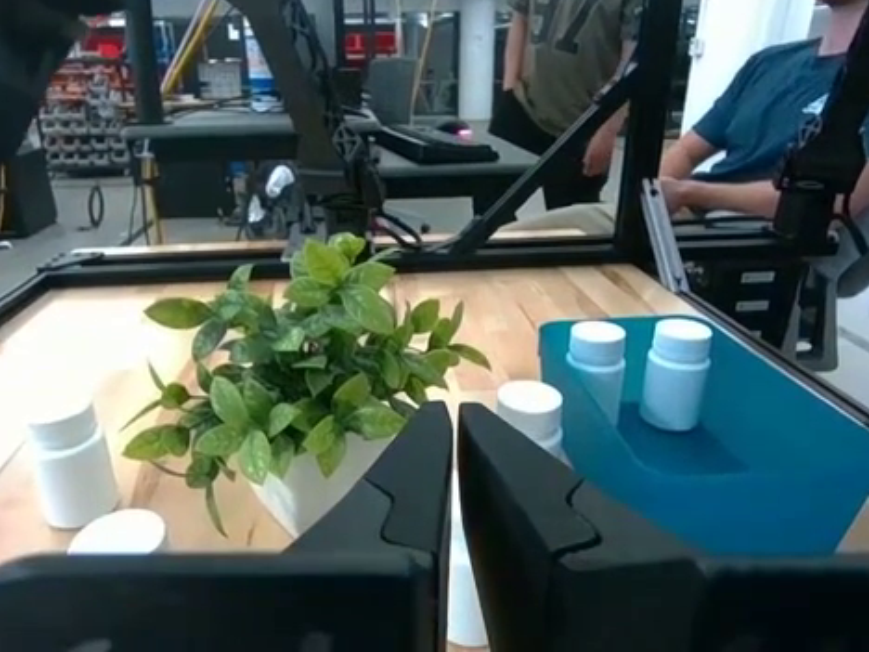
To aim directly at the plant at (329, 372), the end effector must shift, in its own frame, down.
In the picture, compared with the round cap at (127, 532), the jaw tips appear higher.
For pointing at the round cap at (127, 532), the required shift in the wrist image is down.
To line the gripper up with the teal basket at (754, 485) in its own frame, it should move 156mm to the right and 111mm down.
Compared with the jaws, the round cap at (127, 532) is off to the left.
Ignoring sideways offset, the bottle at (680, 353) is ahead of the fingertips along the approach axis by 283mm.
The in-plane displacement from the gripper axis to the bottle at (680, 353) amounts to 182mm to the right and 104mm down.
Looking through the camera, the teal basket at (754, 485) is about 279mm away.
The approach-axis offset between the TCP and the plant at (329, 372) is 150mm.
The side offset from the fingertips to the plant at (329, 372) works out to 42mm to the left.
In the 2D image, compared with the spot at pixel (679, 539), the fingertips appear higher.
